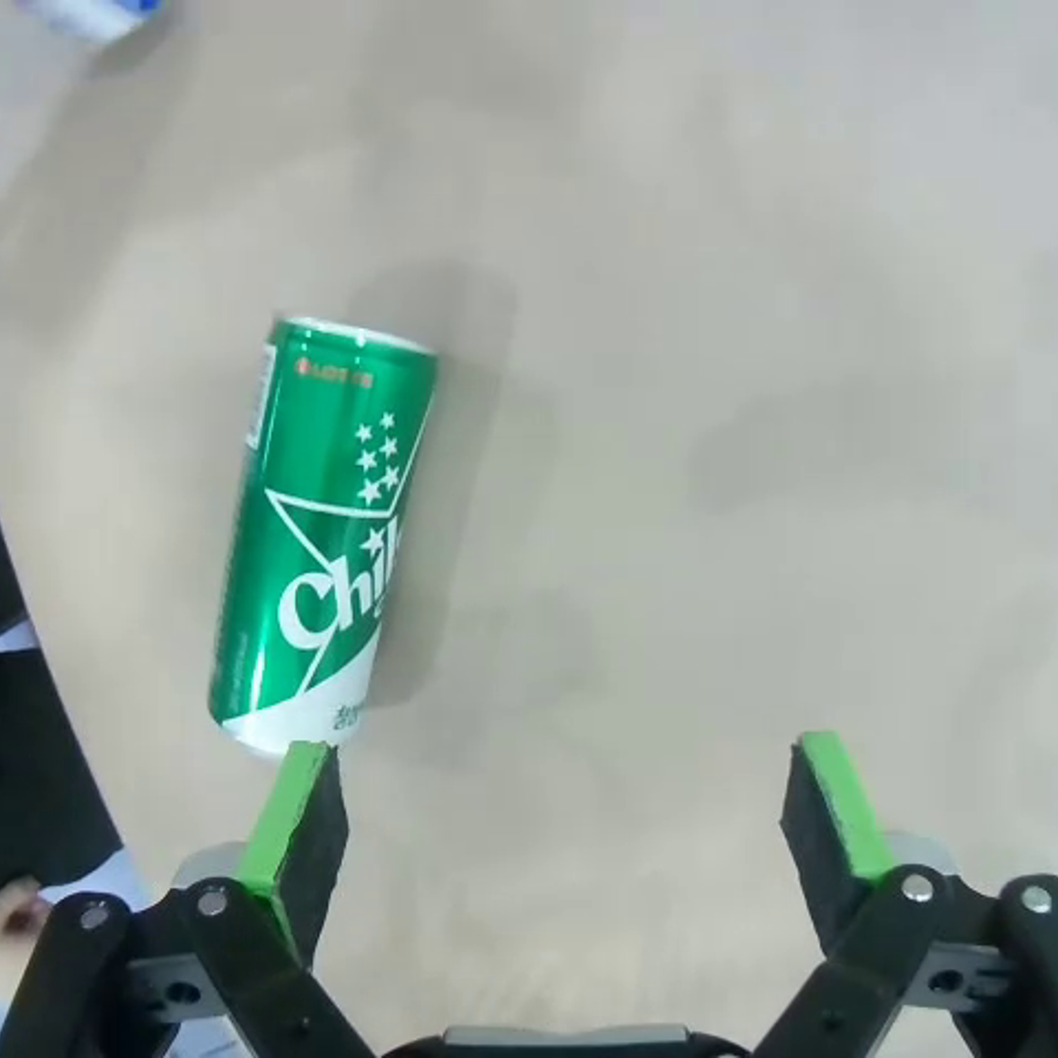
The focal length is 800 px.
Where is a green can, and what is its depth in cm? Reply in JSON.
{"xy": [342, 406], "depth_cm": 21.4}
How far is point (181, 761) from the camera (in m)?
0.295
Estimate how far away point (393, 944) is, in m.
0.295
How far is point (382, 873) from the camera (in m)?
0.289
